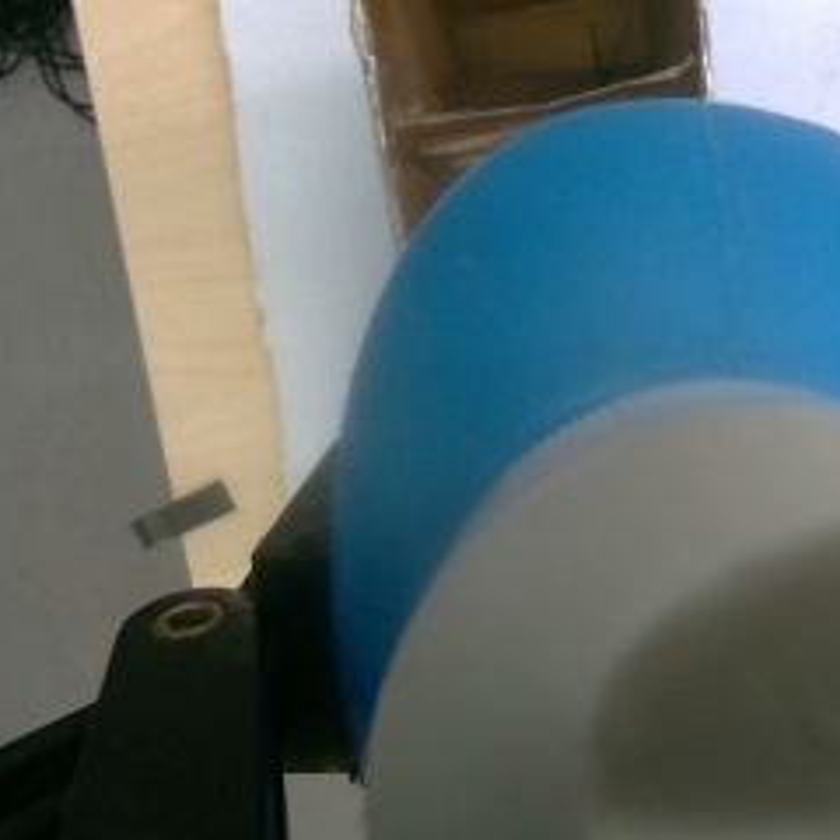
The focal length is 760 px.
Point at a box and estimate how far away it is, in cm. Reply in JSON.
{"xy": [481, 64], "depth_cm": 38.6}
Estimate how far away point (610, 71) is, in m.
0.383
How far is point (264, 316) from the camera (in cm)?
43.2
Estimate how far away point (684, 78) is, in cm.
23.3
